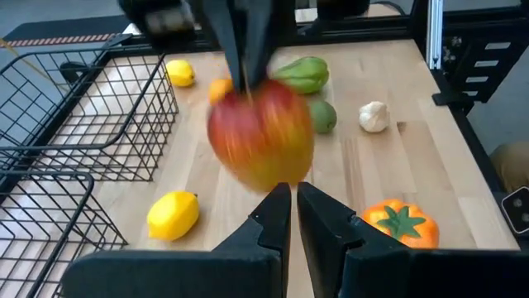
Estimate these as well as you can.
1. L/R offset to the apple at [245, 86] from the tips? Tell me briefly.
Best guess: 0.024 metres to the left.
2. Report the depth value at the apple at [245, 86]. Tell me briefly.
Depth: 0.173 metres.
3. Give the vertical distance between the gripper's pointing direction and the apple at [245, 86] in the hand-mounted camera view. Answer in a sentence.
Shift 0.036 metres up to line up.
